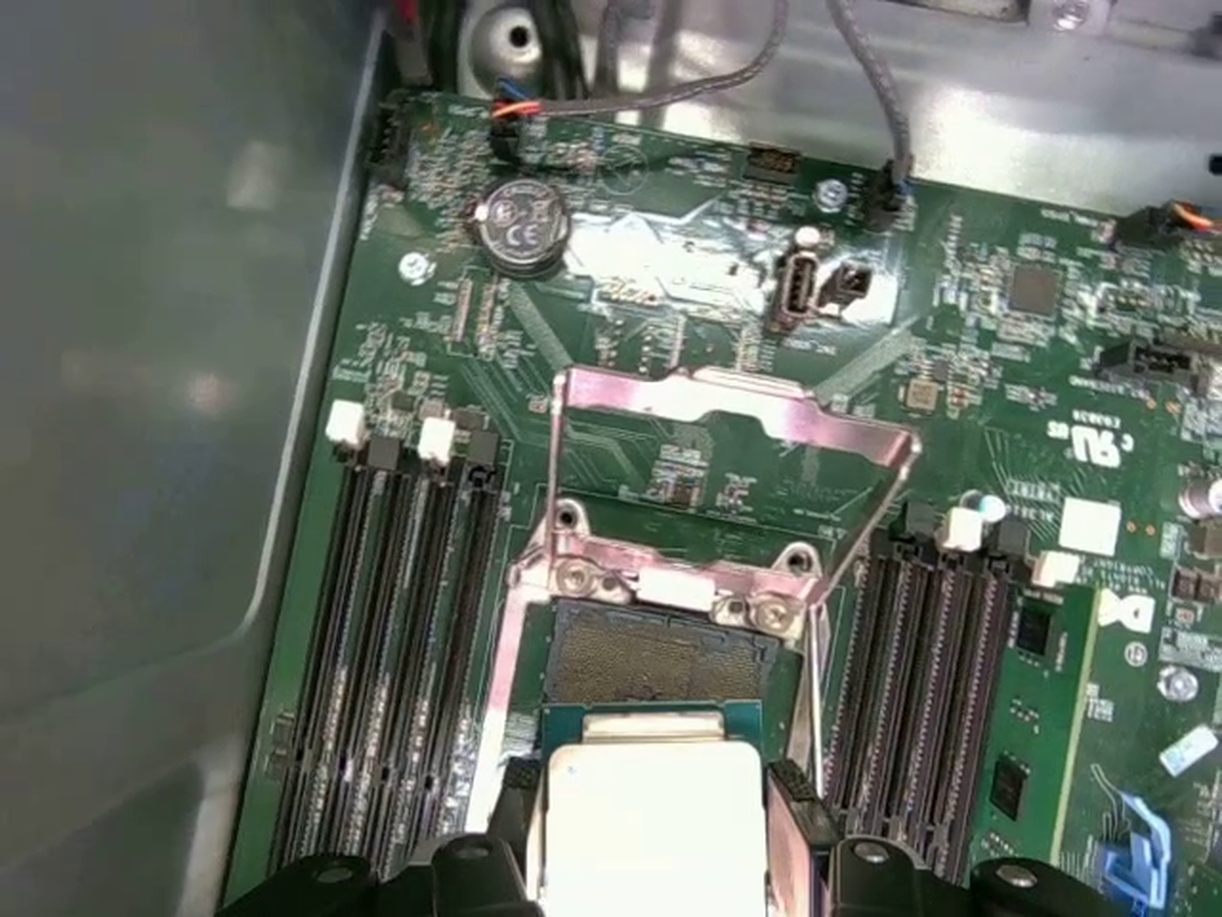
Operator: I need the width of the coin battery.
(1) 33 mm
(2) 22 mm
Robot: 2
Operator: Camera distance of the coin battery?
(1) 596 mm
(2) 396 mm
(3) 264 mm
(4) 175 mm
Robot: 4
